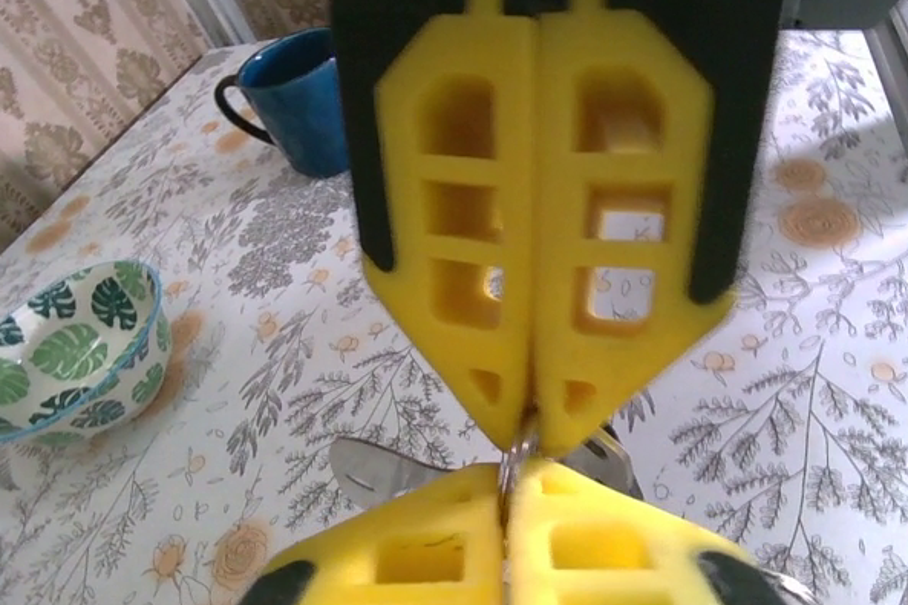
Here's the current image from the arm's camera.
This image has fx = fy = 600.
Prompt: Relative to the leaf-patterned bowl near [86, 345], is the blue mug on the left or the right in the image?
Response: right

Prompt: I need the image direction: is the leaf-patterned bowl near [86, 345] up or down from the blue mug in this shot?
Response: down

